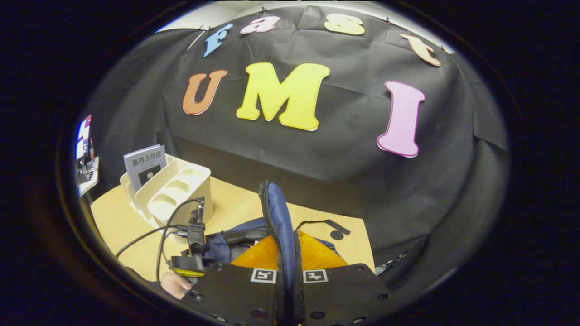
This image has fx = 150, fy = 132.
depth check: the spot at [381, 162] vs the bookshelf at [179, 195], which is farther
The spot at [381, 162].
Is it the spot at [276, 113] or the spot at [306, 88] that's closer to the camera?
The spot at [306, 88].
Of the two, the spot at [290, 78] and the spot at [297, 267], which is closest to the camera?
The spot at [297, 267].
